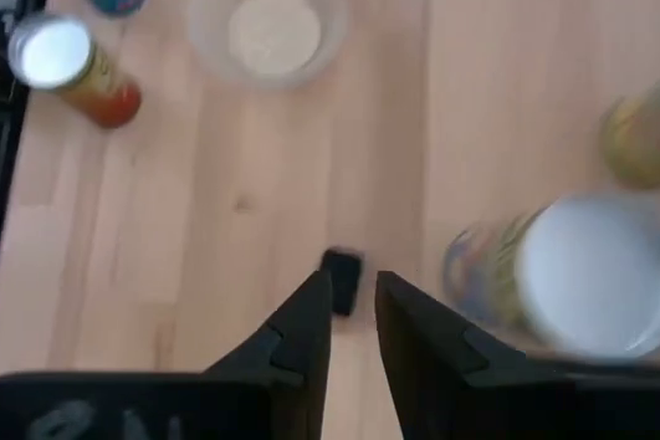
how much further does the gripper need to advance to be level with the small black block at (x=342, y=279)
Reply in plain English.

Ignoring sideways offset, the small black block at (x=342, y=279) is ahead of the fingertips along the gripper's pointing direction by 24.0cm.

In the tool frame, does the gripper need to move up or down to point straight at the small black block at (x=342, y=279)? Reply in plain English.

For pointing at the small black block at (x=342, y=279), the required vertical shift in the gripper's own frame is down.

